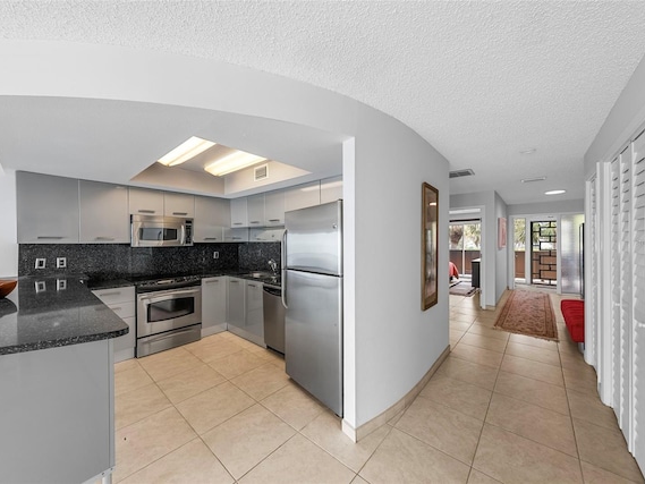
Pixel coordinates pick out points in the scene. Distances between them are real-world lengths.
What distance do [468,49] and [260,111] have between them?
1142 millimetres

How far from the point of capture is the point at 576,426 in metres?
2.05

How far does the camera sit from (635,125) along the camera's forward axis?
63.5 inches

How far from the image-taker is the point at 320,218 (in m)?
2.18

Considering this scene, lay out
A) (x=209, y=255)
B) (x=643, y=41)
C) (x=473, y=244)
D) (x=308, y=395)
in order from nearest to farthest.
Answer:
1. (x=643, y=41)
2. (x=308, y=395)
3. (x=209, y=255)
4. (x=473, y=244)

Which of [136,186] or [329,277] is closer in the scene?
[329,277]

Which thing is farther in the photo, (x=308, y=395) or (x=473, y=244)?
(x=473, y=244)

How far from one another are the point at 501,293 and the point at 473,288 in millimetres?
1161

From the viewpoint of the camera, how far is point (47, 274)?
288 centimetres

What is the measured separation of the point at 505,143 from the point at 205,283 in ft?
13.1

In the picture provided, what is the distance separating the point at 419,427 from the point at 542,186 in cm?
510

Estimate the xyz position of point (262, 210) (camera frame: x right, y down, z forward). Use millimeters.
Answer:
(-873, -454, 3796)

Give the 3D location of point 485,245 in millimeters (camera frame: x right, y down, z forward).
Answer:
(3250, 70, 5485)

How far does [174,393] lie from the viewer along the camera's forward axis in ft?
7.71

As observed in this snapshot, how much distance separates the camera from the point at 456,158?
327cm

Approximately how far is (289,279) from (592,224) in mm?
3025

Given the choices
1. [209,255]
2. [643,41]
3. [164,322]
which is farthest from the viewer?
[209,255]

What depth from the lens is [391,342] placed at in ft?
7.11

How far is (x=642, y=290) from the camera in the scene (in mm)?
1605

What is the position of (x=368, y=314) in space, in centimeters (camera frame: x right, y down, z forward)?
(33, 53, 196)

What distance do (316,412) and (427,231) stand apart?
194cm

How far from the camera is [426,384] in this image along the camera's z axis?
2625 mm
